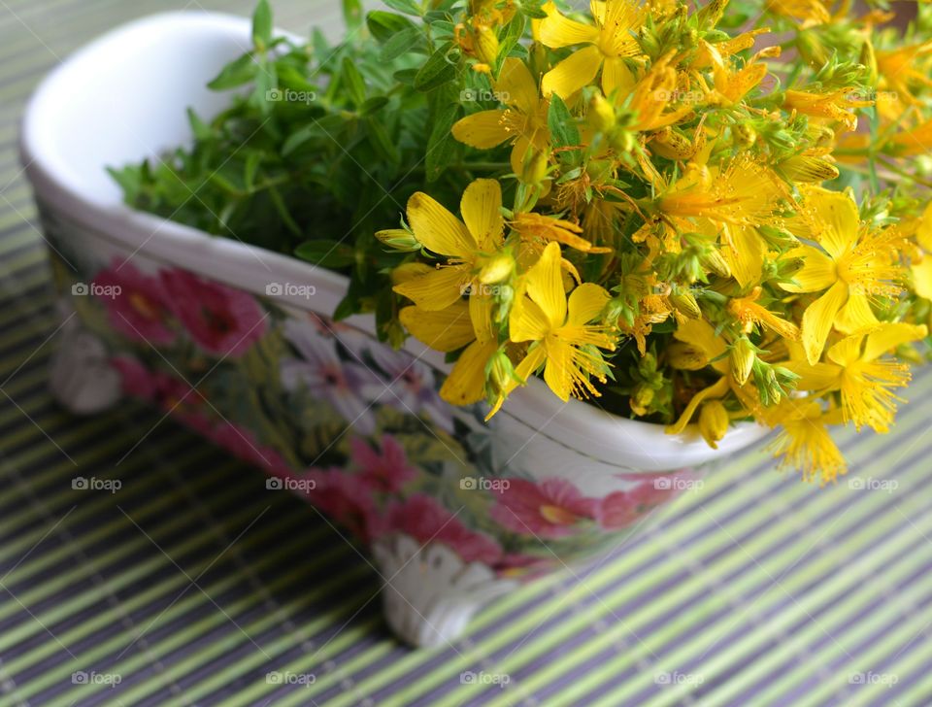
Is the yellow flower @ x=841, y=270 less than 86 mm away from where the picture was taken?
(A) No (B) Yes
(A) No

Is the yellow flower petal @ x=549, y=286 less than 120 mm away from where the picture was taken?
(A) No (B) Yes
(A) No

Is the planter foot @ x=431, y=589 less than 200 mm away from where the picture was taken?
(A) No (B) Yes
(A) No

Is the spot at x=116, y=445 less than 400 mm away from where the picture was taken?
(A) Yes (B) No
(A) Yes

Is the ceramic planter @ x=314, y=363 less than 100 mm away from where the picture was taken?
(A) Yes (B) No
(B) No

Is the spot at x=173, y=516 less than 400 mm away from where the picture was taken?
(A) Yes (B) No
(A) Yes

